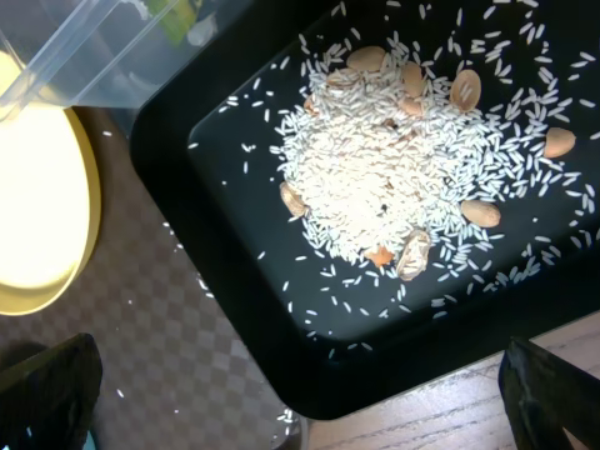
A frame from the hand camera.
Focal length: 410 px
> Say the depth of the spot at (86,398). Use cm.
9.1 cm or so.
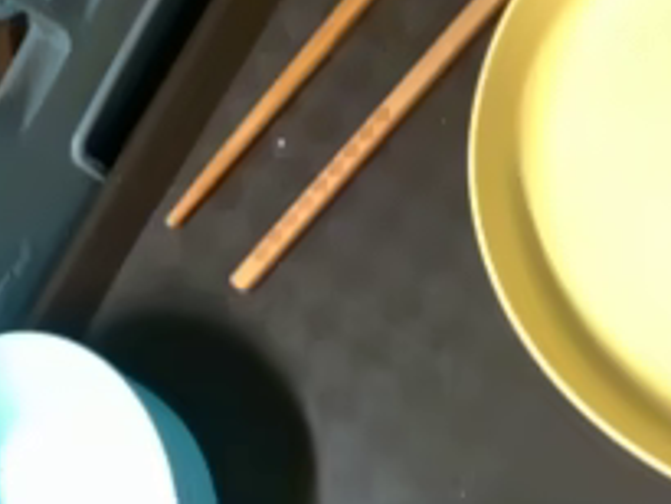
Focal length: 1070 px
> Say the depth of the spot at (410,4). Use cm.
34.2 cm or so.
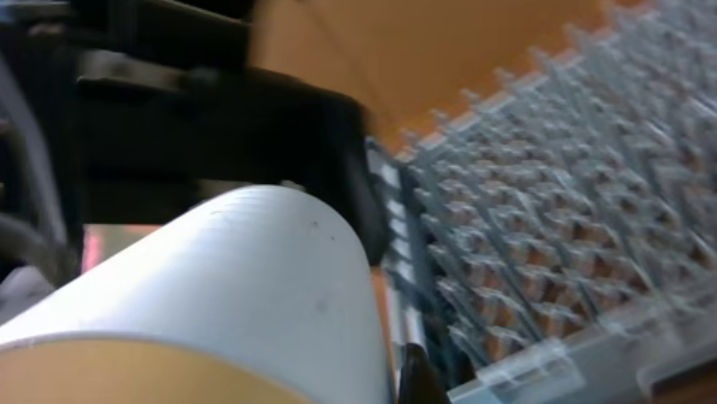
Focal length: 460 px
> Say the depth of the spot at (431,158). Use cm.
73.5 cm or so.
